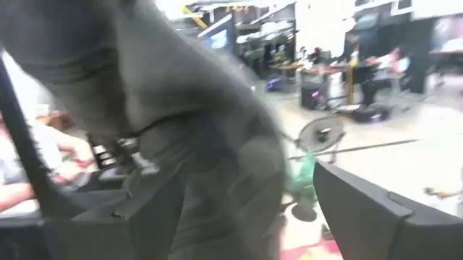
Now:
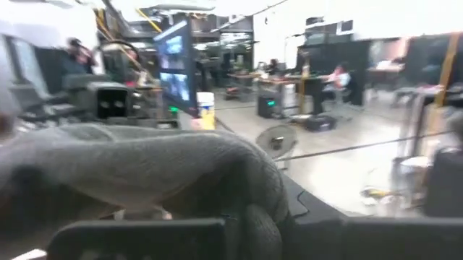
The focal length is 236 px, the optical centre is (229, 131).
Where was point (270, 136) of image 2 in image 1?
[314, 128]
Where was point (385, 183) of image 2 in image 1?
[454, 181]
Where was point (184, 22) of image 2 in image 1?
[229, 16]
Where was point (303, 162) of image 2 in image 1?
[351, 156]
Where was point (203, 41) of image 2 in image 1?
[244, 34]
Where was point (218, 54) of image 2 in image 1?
[258, 46]
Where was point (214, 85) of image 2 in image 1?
[256, 77]
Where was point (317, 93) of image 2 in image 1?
[367, 81]
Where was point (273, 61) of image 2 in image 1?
[316, 49]
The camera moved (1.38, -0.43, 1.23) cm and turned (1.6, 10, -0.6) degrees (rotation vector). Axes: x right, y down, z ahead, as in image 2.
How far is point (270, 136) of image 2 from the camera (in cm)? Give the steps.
In image 1: (314, 128)
Lens distortion: small
With the camera's turn undone = (314, 128) rotated by (-1.6, -10, 0.6) degrees = (270, 135)
Disparity in y = 135 - 136 = -1 px, too small to triangulate
Depth: about 303.4 cm
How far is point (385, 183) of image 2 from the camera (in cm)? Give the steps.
In image 1: (454, 181)
Lens distortion: small
With the camera's turn undone = (454, 181) rotated by (-1.6, -10, 0.6) degrees = (387, 183)
Disparity in x = 387 - 385 = 2 px, too small to triangulate
Depth: about 257.6 cm
